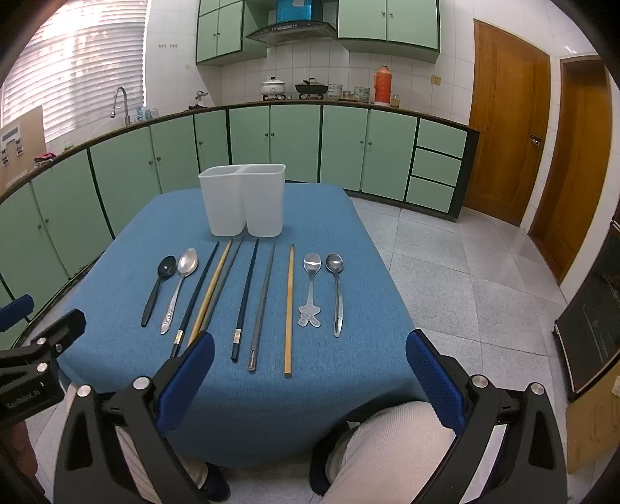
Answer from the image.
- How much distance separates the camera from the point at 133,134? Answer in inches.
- The depth is 41.6 in.
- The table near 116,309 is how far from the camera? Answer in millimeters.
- 270 mm or so.
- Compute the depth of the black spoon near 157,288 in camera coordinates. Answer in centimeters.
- Somewhere near 30.5 cm.
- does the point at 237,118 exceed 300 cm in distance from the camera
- no
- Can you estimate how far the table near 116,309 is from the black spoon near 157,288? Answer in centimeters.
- Looks like 8.1 cm.
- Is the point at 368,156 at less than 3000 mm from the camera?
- yes
